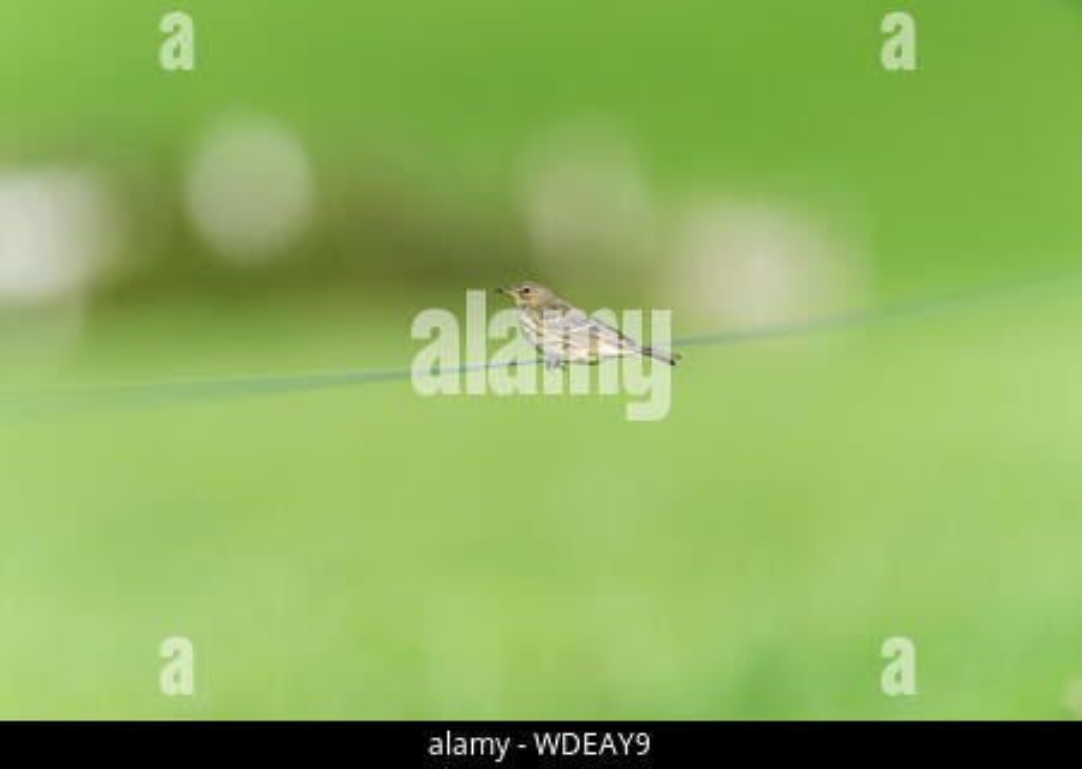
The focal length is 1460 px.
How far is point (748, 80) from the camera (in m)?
1.099
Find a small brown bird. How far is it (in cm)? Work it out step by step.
Position in the image: (571, 330)
Edges: (496, 291), (674, 364)
Size in the image = √((674 − 496)² + (364 − 291)²) = 192 px
Physical size ≈ 14.0 cm
Distance from the camera = focal length × physical size / size in the image = 1460 × 14.0 / 192 = 106.5 cm
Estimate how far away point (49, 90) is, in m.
1.054
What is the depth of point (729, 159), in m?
1.092
